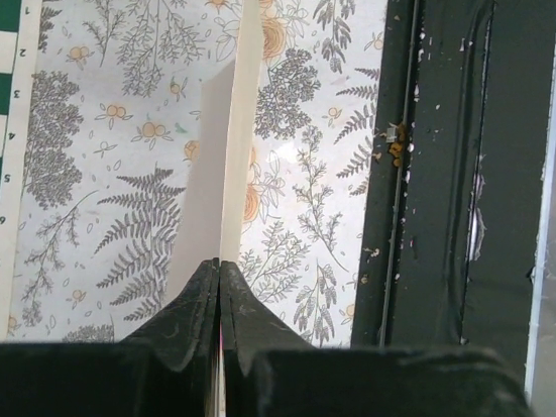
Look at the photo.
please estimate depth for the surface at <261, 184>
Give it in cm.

38.0 cm

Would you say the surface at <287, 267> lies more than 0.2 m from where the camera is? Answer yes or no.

Yes

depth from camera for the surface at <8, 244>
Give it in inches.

13.8 in

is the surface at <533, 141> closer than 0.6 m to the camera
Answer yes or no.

Yes

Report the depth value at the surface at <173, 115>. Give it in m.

0.373 m

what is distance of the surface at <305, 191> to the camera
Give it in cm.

38.5 cm

